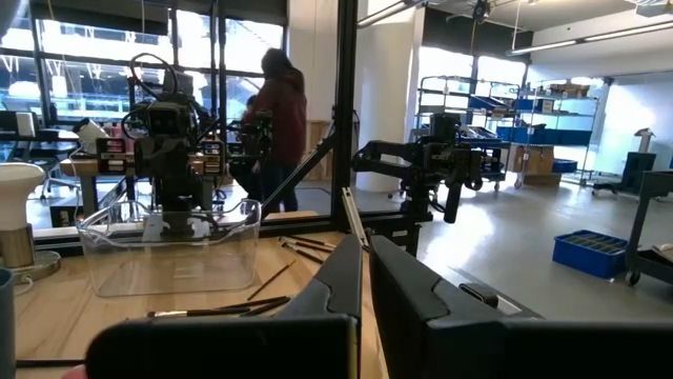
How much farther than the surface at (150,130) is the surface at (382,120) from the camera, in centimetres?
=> Close to 441 cm.
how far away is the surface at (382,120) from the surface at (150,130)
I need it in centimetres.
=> My estimate is 460 cm.
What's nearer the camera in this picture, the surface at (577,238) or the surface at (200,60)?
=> The surface at (577,238) is closest.
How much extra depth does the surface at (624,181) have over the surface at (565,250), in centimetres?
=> 207 cm behind.
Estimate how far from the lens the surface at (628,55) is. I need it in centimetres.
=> Roughly 470 cm from the viewpoint.
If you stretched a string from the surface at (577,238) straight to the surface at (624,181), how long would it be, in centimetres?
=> Close to 293 cm.
